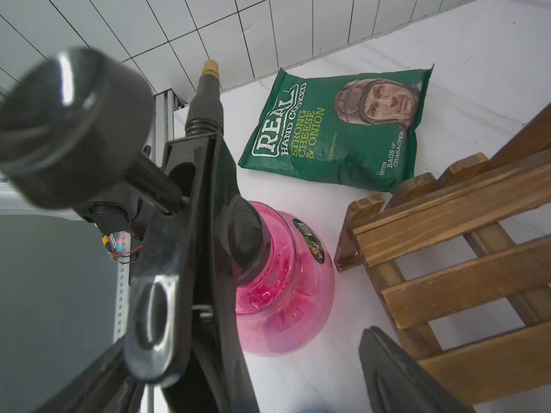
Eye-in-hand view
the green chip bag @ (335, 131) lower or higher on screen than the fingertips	Higher
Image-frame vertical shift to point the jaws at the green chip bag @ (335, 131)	Up
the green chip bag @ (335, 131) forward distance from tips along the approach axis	28 cm
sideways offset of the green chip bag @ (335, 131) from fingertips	Right 11 cm
